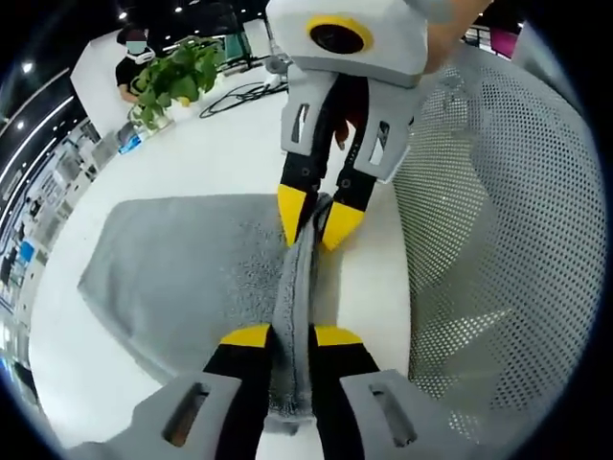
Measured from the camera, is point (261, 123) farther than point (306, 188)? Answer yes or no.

Yes.

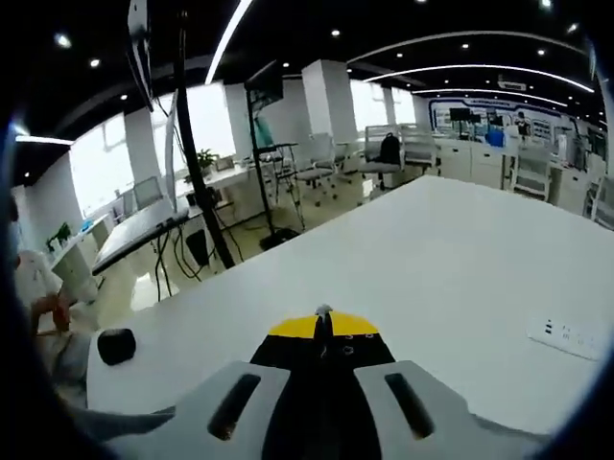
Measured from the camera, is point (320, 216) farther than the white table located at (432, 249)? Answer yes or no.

Yes.

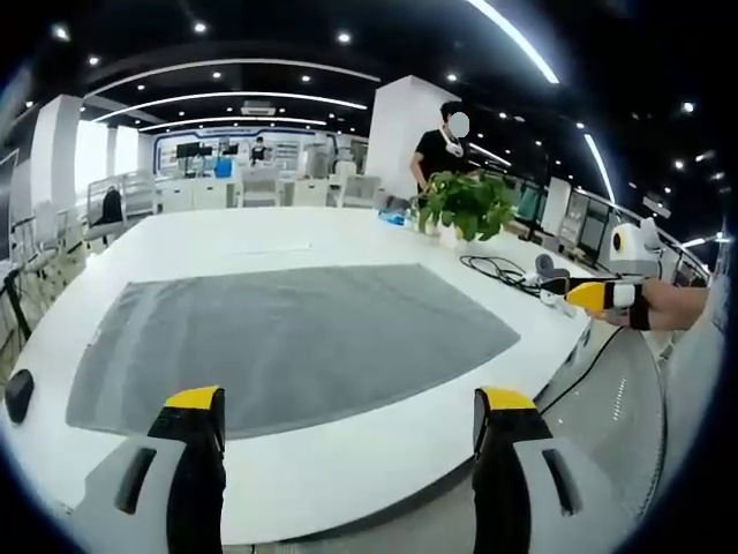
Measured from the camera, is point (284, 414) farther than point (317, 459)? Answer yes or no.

Yes.

